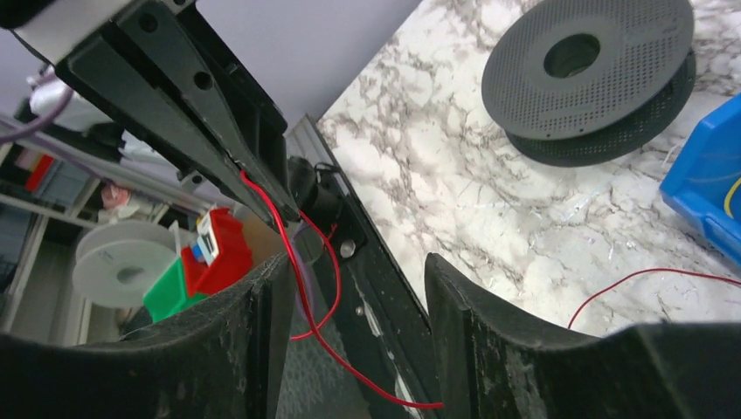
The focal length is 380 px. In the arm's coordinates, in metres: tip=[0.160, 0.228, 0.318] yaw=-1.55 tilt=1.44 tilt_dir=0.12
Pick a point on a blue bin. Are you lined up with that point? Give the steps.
Blue bin: pixel (703, 175)
Spot straight below the gripper: (566, 360)
Error right in the image ≈ 0.147 m
Error up in the image ≈ 0.113 m
Image right, in the arm's axes = (cos(yaw), sin(yaw)) = (cos(-1.55), sin(-1.55)) = (0.021, -1.000)
Image up, in the arm's axes = (-sin(yaw), cos(yaw)) = (1.000, 0.021)
Move = error right × image right + error up × image up = 0.147 × (0.021, -1.000) + 0.113 × (1.000, 0.021) = (0.116, -0.145) m
Goal = tip + move = (0.160, 0.228) + (0.116, -0.145) = (0.276, 0.083) m
Distance to move = √(0.116² + (-0.145)²) = 0.186 m
Lined up (within 0.02 m)? 0.186 ≥ 0.02, so no
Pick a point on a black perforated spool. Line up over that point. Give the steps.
Black perforated spool: pixel (562, 96)
Spot straight below the gripper: (566, 360)
Error right in the image ≈ 0.076 m
Error up in the image ≈ 0.236 m
Image right, in the arm's axes = (cos(yaw), sin(yaw)) = (cos(-1.55), sin(-1.55)) = (0.021, -1.000)
Image up, in the arm's axes = (-sin(yaw), cos(yaw)) = (1.000, 0.021)
Move = error right × image right + error up × image up = 0.076 × (0.021, -1.000) + 0.236 × (1.000, 0.021) = (0.238, -0.071) m
Goal = tip + move = (0.160, 0.228) + (0.238, -0.071) = (0.398, 0.157) m
Distance to move = √(0.238² + (-0.071)²) = 0.248 m
Already lined up (within 0.02 m)? 0.248 ≥ 0.02, so no
